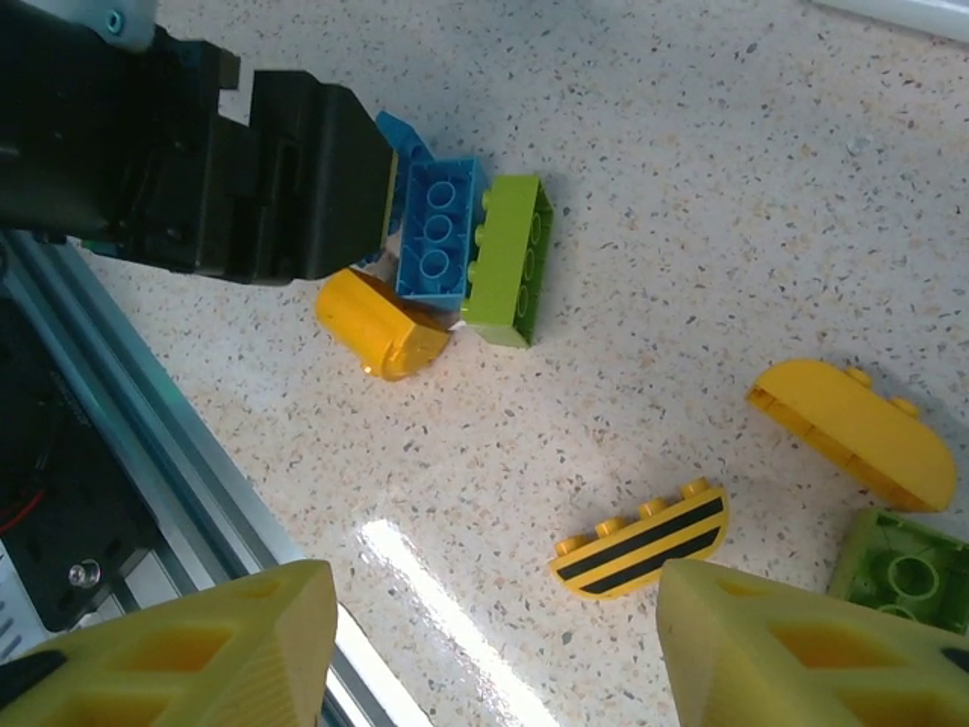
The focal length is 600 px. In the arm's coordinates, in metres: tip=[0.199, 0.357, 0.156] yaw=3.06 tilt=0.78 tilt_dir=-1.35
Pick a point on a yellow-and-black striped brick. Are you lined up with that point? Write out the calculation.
Yellow-and-black striped brick: at (644, 539)
Spot straight below the gripper: (589, 561)
Gap right in the picture ≈ 0.019 m
Gap up in the picture ≈ 0.007 m
Picture right, in the arm's axes = (cos(yaw), sin(yaw)) = (cos(3.06), sin(3.06)) = (-0.997, 0.082)
Picture up, in the arm's axes = (-sin(yaw), cos(yaw)) = (-0.082, -0.997)
Move = gap right * picture right + gap up * picture up = 0.019 * (-0.997, 0.082) + 0.007 * (-0.082, -0.997) = (-0.020, -0.005) m
Target = tip + move = (0.199, 0.357) + (-0.020, -0.005) = (0.179, 0.352) m
Length of the move = sqrt((-0.020)^2 + (-0.005)^2) = 0.021 m
Lined up (within 0.02 m)? 0.021 >= 0.02, so no
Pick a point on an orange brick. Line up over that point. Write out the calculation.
Orange brick: at (380, 324)
Spot straight below the gripper: (589, 561)
Gap right in the picture ≈ -0.078 m
Gap up in the picture ≈ 0.090 m
Picture right, in the arm's axes = (cos(yaw), sin(yaw)) = (cos(3.06), sin(3.06)) = (-0.997, 0.082)
Picture up, in the arm's axes = (-sin(yaw), cos(yaw)) = (-0.082, -0.997)
Move = gap right * picture right + gap up * picture up = -0.078 * (-0.997, 0.082) + 0.090 * (-0.082, -0.997) = (0.070, -0.096) m
Target = tip + move = (0.199, 0.357) + (0.070, -0.096) = (0.269, 0.261) m
Length of the move = sqrt(0.070^2 + (-0.096)^2) = 0.119 m
Lined up before the move (within 0.02 m)? 0.119 >= 0.02, so no
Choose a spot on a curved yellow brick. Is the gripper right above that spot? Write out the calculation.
Curved yellow brick: at (856, 432)
Spot straight below the gripper: (589, 561)
Gap right in the picture ≈ 0.085 m
Gap up in the picture ≈ 0.038 m
Picture right, in the arm's axes = (cos(yaw), sin(yaw)) = (cos(3.06), sin(3.06)) = (-0.997, 0.082)
Picture up, in the arm's axes = (-sin(yaw), cos(yaw)) = (-0.082, -0.997)
Move = gap right * picture right + gap up * picture up = 0.085 * (-0.997, 0.082) + 0.038 * (-0.082, -0.997) = (-0.088, -0.031) m
Target = tip + move = (0.199, 0.357) + (-0.088, -0.031) = (0.111, 0.326) m
Length of the move = sqrt((-0.088)^2 + (-0.031)^2) = 0.093 m
Lined up (within 0.02 m)? 0.093 >= 0.02, so no
